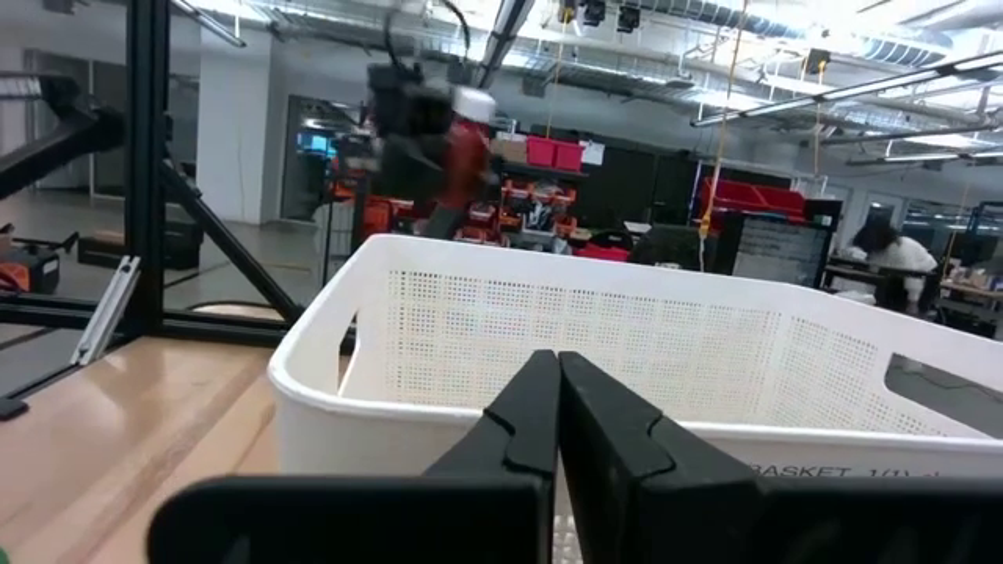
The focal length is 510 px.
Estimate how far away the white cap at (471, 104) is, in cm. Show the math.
Physical size ≈ 4.6 cm
Edge pixels: (453, 100), (495, 110)
Apparent size = √((495 − 453)² + (110 − 100)²) = 43 px
Depth = focal length × physical size / apparent size = 510 × 4.6 / 43 = 54.6 cm
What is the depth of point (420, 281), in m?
0.382
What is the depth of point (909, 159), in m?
4.759
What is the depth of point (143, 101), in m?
0.612
